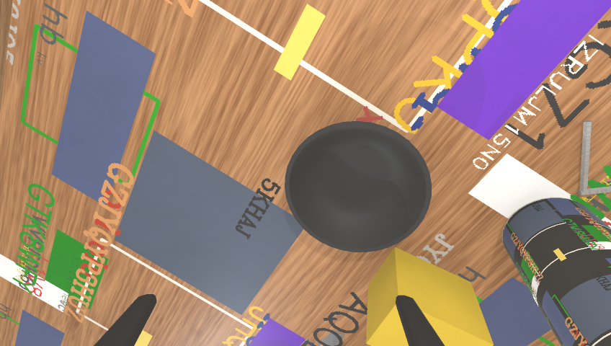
1. What is the distance between the camera and the block located at 433,298? No need to be exact. Tell me briefly.
Estimated at 212 millimeters.
2. Is the can located at 565,267 further back in the scene than the bowl located at 358,187?
no
3. Estimate the true distance between the hex key located at 586,163 and the can located at 565,267. No need to be exact. Tell me briefly.
Approximately 73 millimeters.
4. What's the distance from my viewpoint to the hex key located at 586,163? No need to be exact. Tell me briefly.
About 195 millimeters.
